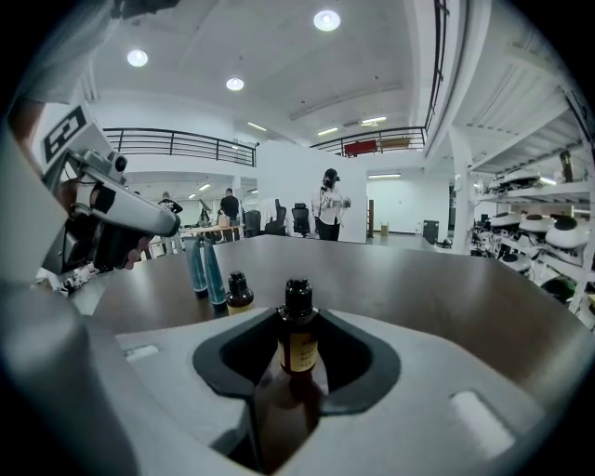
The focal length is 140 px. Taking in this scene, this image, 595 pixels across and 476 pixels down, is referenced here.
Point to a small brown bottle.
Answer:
(298, 351)

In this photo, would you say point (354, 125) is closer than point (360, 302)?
No

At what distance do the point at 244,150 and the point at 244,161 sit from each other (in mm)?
719

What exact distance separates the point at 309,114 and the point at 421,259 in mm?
8018

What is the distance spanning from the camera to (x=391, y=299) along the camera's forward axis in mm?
193

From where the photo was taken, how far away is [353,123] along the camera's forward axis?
5.71 meters

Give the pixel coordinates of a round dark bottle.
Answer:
[239, 292]

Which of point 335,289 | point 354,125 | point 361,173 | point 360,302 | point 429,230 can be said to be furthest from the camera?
point 354,125

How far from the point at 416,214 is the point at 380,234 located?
1.54 m

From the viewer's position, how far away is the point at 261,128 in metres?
5.53

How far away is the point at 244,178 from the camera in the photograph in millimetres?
4847

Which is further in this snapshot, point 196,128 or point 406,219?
point 406,219

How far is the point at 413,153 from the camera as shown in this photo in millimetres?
3175

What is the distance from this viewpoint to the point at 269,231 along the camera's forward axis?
229.1cm

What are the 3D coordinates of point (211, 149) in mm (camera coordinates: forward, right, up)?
(3674, -2899, 3001)

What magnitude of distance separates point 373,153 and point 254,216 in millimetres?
4588

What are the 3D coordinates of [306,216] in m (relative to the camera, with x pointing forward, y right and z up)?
(3.911, 0.182, 0.689)

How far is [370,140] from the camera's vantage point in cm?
394.6

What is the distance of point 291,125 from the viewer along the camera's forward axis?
6099 millimetres
